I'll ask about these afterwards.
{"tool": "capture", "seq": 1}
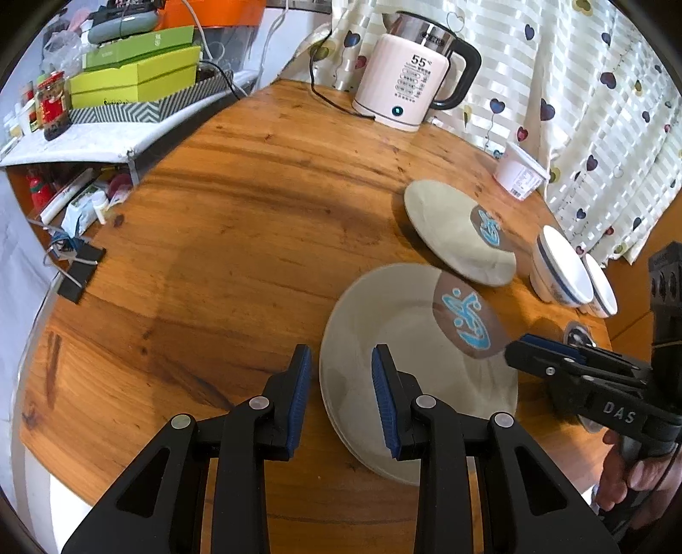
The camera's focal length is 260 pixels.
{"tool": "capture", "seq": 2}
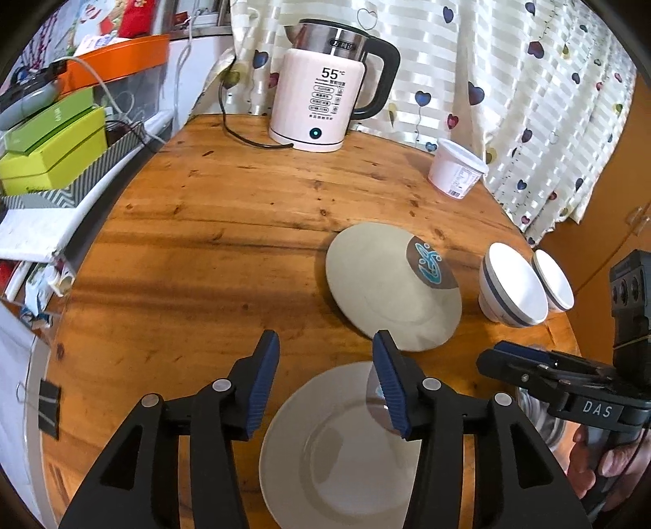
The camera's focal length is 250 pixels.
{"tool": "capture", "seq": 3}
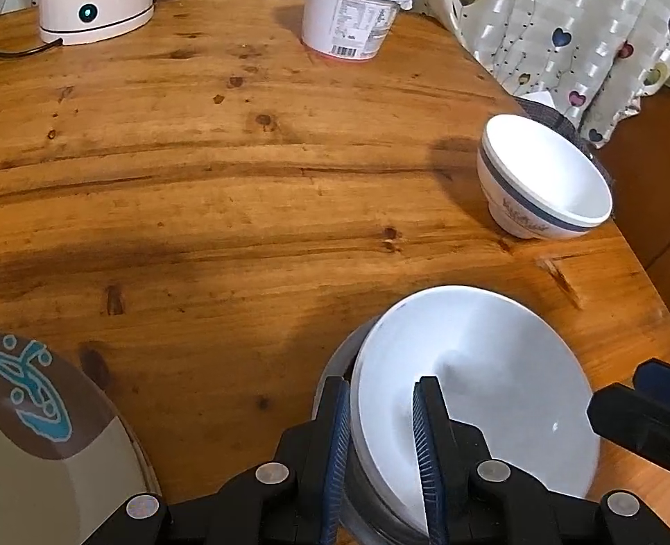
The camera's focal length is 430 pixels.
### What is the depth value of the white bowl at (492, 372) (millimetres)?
169

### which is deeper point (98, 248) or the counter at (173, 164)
counter at (173, 164)

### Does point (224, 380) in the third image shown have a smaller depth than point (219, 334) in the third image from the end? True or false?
false

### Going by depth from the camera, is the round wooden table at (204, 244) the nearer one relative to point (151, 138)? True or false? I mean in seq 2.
true

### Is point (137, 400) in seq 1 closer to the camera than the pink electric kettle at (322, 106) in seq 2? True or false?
true

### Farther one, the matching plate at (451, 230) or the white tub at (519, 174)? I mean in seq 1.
white tub

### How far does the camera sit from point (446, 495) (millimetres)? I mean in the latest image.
71

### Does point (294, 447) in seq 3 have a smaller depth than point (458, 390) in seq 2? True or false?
true

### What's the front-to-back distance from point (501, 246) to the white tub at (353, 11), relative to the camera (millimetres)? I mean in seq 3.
69

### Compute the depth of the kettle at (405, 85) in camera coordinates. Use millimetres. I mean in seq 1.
347

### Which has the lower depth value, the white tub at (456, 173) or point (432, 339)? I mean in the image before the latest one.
point (432, 339)

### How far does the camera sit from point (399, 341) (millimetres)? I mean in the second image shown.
195

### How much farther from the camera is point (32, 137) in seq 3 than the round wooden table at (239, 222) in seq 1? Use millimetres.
64

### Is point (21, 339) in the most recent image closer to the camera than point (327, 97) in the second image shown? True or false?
true

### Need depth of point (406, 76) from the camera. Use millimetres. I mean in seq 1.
331

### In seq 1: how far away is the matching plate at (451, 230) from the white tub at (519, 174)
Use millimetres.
308

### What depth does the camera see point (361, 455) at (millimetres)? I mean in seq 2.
143

